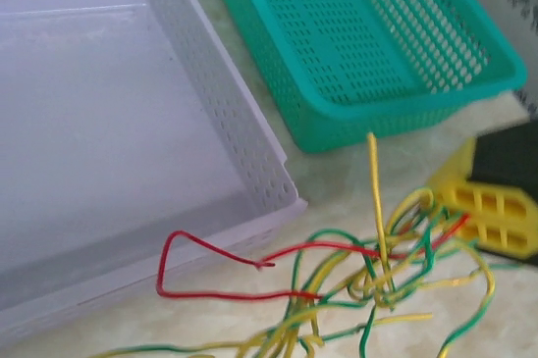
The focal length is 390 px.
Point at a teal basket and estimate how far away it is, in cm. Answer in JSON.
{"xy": [351, 66], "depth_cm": 47.4}
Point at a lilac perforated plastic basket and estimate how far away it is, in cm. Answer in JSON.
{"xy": [135, 134], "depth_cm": 35.2}
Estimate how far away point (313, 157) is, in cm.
40.3
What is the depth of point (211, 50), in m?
0.327
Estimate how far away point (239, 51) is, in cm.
43.5
